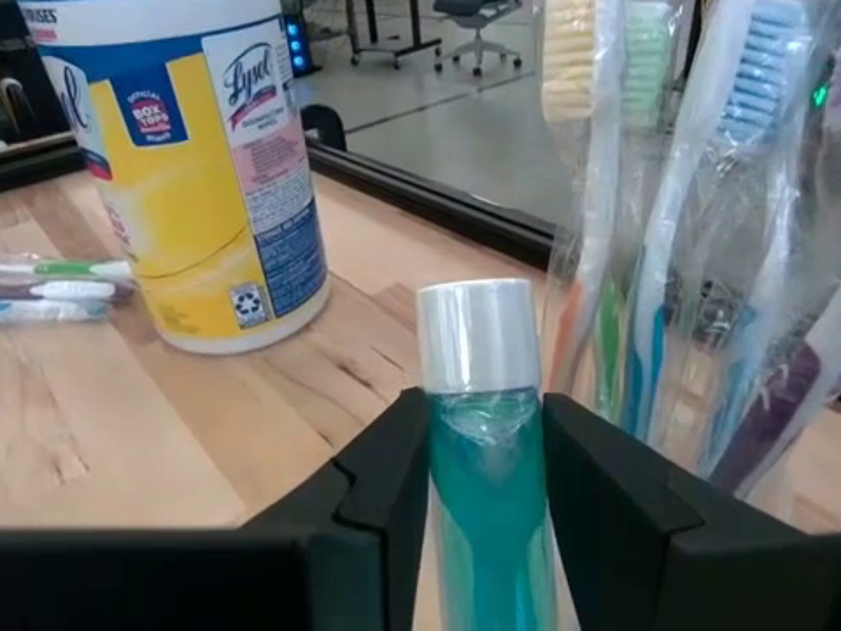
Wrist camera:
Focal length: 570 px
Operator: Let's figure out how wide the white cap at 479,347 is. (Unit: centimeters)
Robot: 2.1
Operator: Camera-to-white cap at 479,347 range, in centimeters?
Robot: 10.1
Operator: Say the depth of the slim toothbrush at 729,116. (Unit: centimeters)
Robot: 11.3
